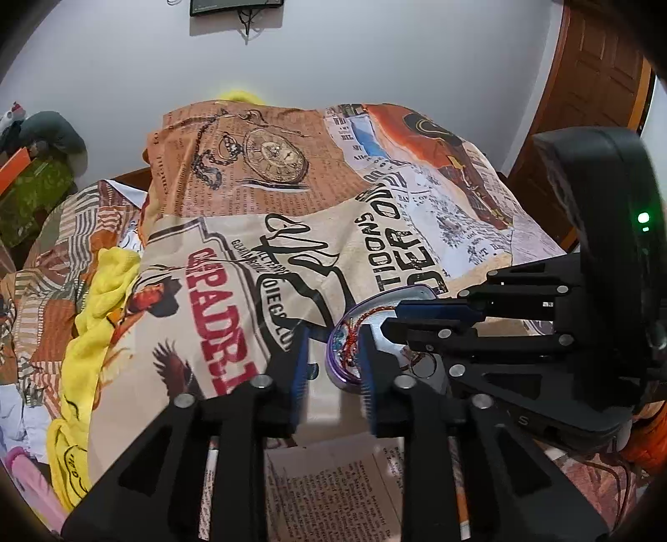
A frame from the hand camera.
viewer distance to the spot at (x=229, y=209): 347 mm.
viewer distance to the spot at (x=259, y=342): 184 mm.
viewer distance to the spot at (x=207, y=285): 200 mm.
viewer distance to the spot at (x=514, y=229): 324 mm.
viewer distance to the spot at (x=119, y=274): 270 mm.
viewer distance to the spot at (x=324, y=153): 492 mm.
